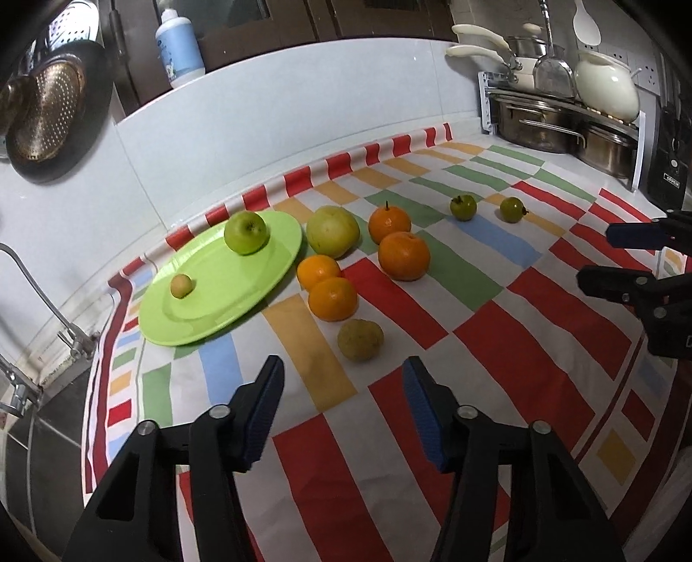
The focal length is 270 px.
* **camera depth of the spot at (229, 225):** 26.8 centimetres
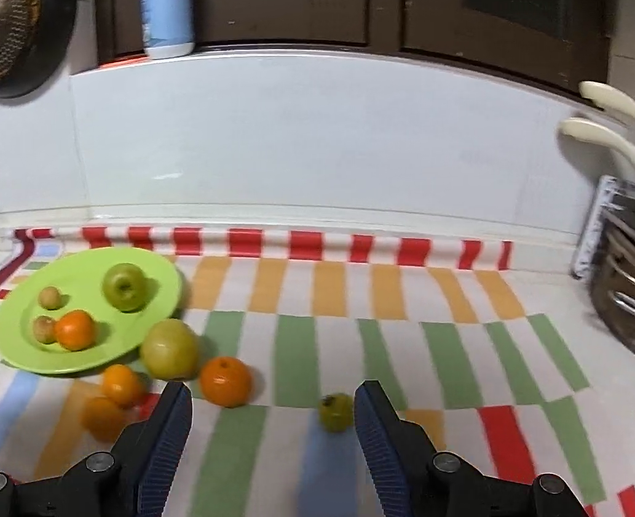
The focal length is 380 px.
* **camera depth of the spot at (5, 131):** 38.1 centimetres
